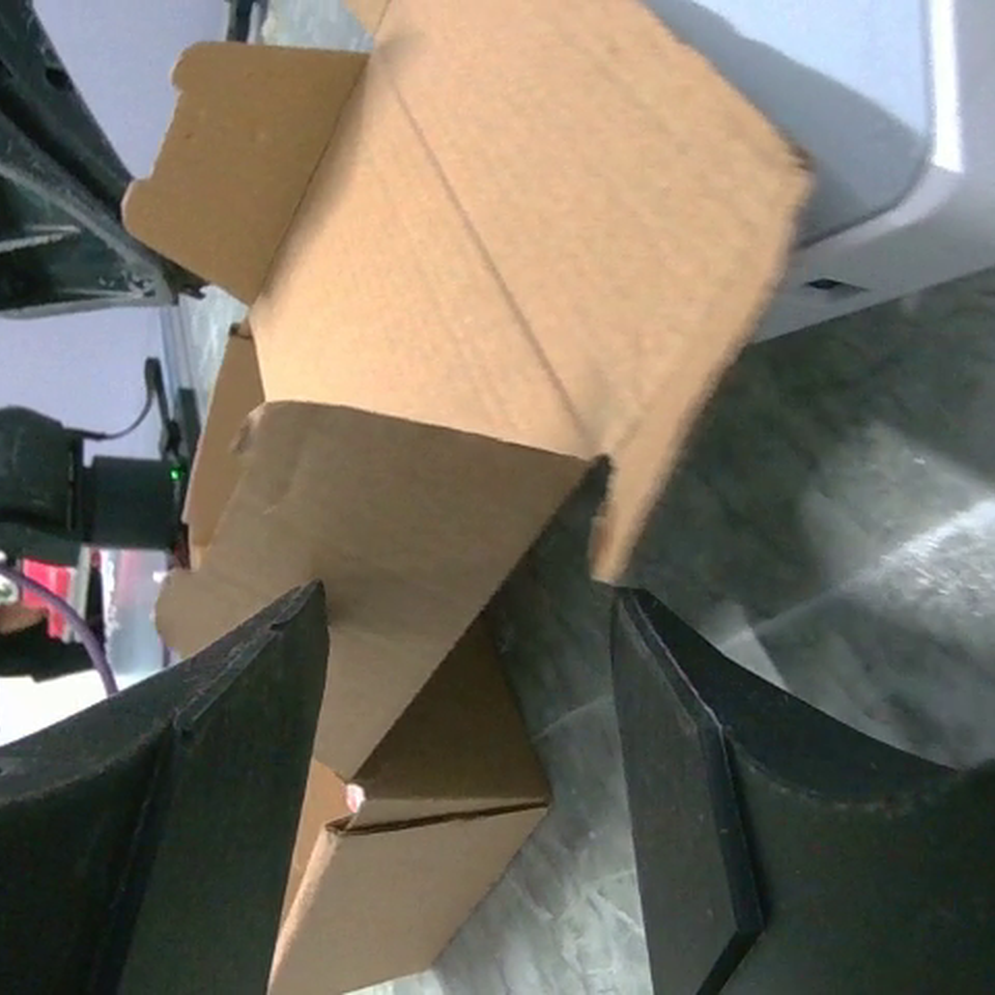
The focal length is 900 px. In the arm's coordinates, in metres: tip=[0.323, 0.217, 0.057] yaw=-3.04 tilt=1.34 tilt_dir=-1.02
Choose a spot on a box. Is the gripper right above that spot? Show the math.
Box: at (486, 206)
Where the gripper would land: (470, 606)
Offset right in the image ~ -0.009 m
Offset up in the image ~ 0.078 m
Image right, in the arm's axes = (cos(yaw), sin(yaw)) = (cos(-3.04), sin(-3.04)) = (-0.995, -0.101)
Image up, in the arm's axes = (-sin(yaw), cos(yaw)) = (0.101, -0.995)
Move = offset right * image right + offset up * image up = -0.009 * (-0.995, -0.101) + 0.078 * (0.101, -0.995) = (0.017, -0.077) m
New position = tip + move = (0.323, 0.217) + (0.017, -0.077) = (0.340, 0.140) m
Length of the move = sqrt(0.017**2 + (-0.077)**2) = 0.079 m
Lined up (within 0.02 m)? 0.079 >= 0.02, so no
